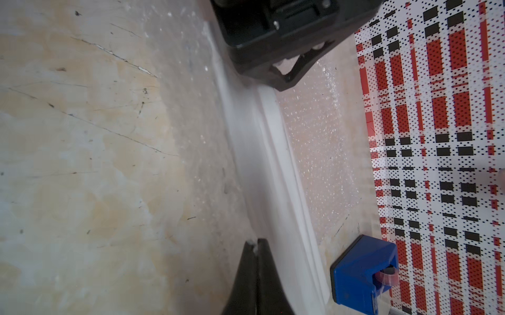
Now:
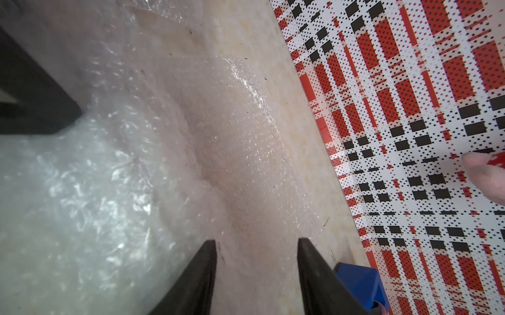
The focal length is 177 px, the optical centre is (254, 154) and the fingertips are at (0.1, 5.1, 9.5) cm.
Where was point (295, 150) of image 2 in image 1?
[347, 135]
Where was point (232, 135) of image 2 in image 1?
[312, 111]
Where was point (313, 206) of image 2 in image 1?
[356, 182]
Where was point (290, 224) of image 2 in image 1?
[337, 190]
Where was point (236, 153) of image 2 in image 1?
[312, 125]
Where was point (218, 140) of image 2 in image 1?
[303, 112]
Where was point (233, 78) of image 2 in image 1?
[316, 64]
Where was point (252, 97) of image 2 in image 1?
[327, 82]
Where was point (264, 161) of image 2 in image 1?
[328, 136]
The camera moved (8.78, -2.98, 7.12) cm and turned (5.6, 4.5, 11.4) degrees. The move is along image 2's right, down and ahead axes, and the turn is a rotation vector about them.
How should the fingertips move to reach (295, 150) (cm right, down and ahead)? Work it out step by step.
Same point in image 1: (347, 135)
Lens distortion: small
With the camera's turn undone = (347, 135) rotated by (-5.6, -4.5, -11.4) degrees = (326, 137)
Disparity in x = 326 - 295 = 31 px
Pixels from centre = 326 - 254 = 72 px
Depth = (focal length * move right - pixels from centre * move ahead) / disparity = (177 * 8.78 - 72 * 7.12) / 31 = (1554.06 - 512.64) / 31 = 1041.42 / 31 = 33.6 cm
Right of the camera: about 7.9 cm
Down from the camera: about -0.9 cm
From the fingertips = (right, down, depth) - fingertips = (7.9, -0.9, 33.6) - (0.1, 5.1, 9.5) = (7.8, -6.0, 24.1) cm
If I closed now, would that point be between the fingertips? no
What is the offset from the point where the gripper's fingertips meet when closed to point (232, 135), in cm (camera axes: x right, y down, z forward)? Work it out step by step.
Same point in image 1: (312, 111)
Lens distortion: small
With the camera's turn undone = (312, 111) rotated by (-5.6, -4.5, -11.4) degrees = (289, 121)
Disparity in x = 289 - 232 = 57 px
Pixels from centre = 289 - 254 = 35 px
Depth = (focal length * move right - pixels from centre * move ahead) / disparity = (177 * 8.78 - 35 * 7.12) / 57 = (1554.06 - 249.2) / 57 = 1304.86 / 57 = 22.9 cm
Right of the camera: about -2.8 cm
Down from the camera: about -2.3 cm
From the fingertips = (right, down, depth) - fingertips = (-2.8, -2.3, 22.9) - (0.1, 5.1, 9.5) = (-2.9, -7.4, 13.4) cm
If I closed now, would that point be between the fingertips? no
